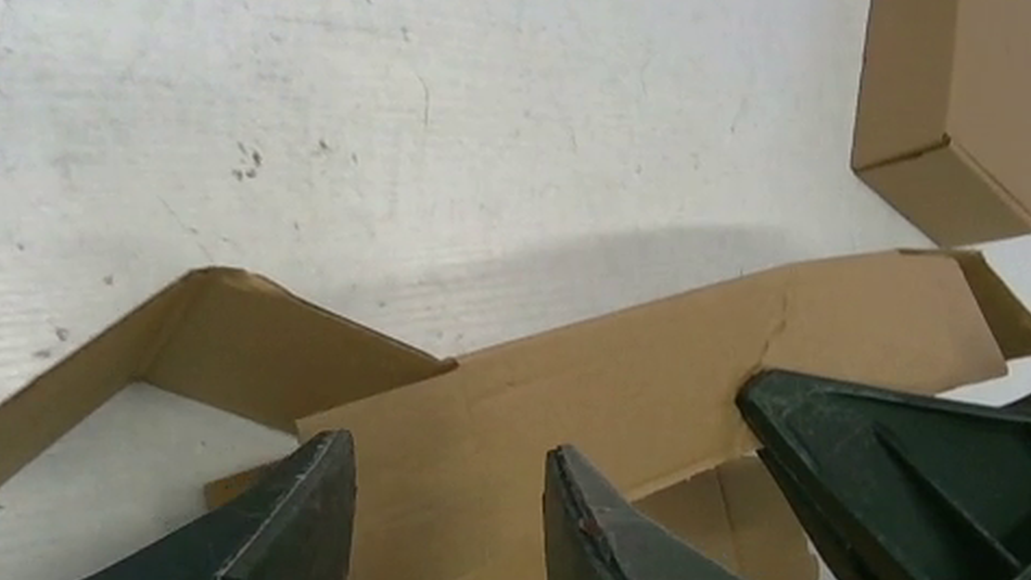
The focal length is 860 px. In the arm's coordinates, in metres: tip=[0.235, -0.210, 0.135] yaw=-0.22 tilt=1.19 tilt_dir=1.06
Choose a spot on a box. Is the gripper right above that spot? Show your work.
Box: at (945, 144)
Where the gripper would land: (365, 469)
Error right in the picture: about 0.323 m
Error up in the picture: about 0.177 m
Picture right, in the arm's axes = (cos(yaw), sin(yaw)) = (cos(-0.22), sin(-0.22)) = (0.976, -0.218)
Picture up, in the arm's axes = (-sin(yaw), cos(yaw)) = (0.218, 0.976)
Move = error right * picture right + error up * picture up = 0.323 * (0.976, -0.218) + 0.177 * (0.218, 0.976) = (0.354, 0.102) m
New position = tip + move = (0.235, -0.210) + (0.354, 0.102) = (0.589, -0.108) m
Length of the move = sqrt(0.354^2 + 0.102^2) = 0.368 m
Lined up (within 0.02 m)? 0.368 >= 0.02, so no
